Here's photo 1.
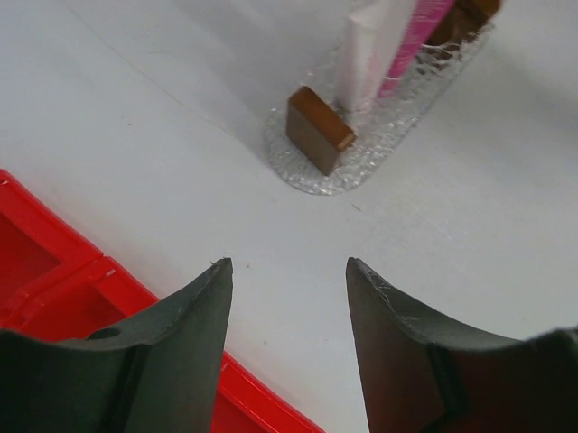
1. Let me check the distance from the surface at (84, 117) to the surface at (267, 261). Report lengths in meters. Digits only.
0.225
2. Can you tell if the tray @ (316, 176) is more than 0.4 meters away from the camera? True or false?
false
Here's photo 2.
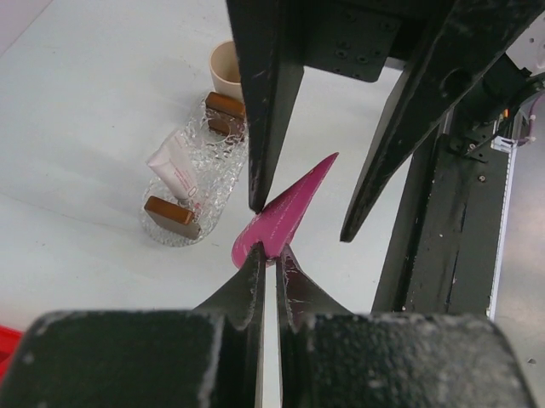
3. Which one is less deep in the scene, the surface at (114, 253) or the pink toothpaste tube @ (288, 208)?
pink toothpaste tube @ (288, 208)
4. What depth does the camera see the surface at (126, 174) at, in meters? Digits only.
0.501
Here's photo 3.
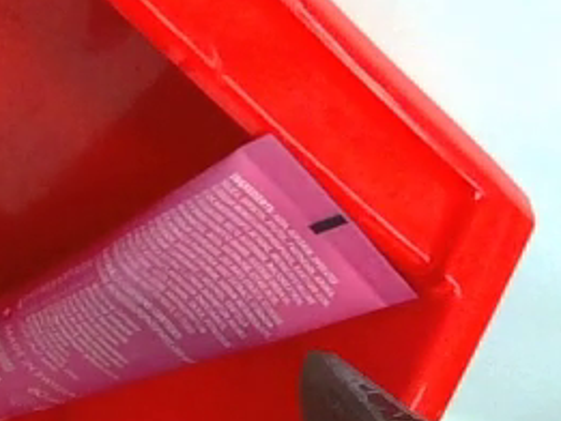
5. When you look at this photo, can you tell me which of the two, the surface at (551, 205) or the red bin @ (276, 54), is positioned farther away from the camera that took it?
surface at (551, 205)
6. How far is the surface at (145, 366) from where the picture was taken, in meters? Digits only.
0.181
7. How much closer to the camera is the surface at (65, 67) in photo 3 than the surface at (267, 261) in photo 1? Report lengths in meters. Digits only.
0.154
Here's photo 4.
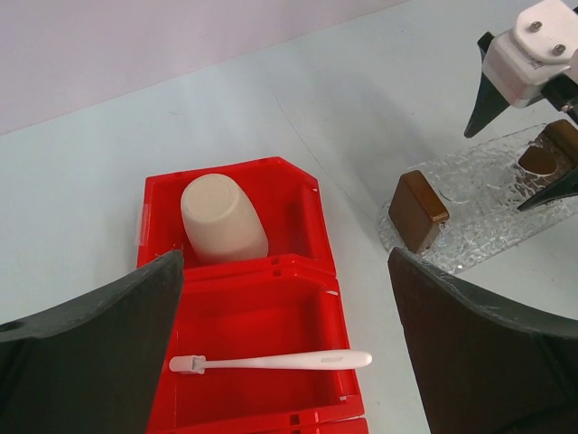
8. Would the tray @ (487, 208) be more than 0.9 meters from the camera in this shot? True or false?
false
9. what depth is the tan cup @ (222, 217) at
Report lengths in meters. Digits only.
0.327
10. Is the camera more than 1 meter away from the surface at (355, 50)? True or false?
false
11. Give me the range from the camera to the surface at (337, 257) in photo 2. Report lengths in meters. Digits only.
0.485
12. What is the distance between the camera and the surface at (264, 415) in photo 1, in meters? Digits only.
0.274
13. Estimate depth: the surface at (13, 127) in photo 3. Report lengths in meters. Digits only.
0.189
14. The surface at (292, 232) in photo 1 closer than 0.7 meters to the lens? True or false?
true
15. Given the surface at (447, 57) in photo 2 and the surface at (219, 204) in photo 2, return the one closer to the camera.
surface at (447, 57) in photo 2
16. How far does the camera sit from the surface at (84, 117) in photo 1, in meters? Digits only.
0.339
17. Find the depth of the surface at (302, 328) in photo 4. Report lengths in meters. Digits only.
0.350
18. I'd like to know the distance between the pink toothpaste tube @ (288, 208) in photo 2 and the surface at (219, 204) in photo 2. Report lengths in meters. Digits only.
0.368
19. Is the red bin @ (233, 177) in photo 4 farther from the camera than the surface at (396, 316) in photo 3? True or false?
true
